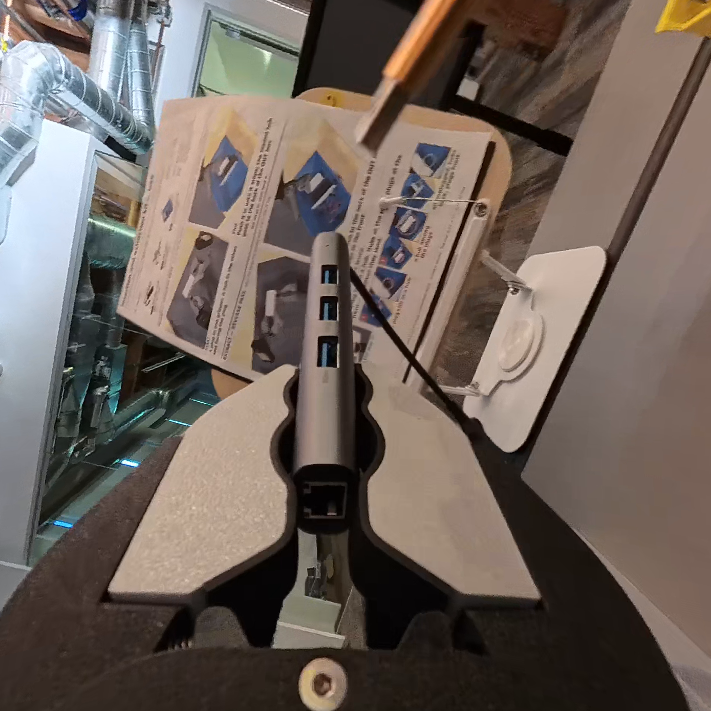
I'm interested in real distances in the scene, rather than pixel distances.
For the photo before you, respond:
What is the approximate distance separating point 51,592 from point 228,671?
0.106ft

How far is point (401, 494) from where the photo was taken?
3.10 inches

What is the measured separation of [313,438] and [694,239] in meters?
0.371

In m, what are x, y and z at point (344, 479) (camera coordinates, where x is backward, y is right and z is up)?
(-0.083, -0.003, -0.026)

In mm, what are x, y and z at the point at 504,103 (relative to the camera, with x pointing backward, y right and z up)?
(-3268, 1040, 1785)

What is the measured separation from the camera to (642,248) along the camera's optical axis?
0.383 m

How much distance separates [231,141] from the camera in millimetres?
464

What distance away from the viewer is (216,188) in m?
0.471

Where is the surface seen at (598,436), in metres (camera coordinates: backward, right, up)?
(-0.349, 0.197, -0.070)

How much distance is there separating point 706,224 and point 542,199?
6.796 ft

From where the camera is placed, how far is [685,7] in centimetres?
28.6

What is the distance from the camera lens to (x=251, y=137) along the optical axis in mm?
451

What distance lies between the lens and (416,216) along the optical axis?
0.407 metres

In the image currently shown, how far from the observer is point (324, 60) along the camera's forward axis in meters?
0.850

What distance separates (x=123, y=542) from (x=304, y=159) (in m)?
0.430

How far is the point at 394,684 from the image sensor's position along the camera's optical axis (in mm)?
46

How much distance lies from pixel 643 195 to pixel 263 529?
1.530ft
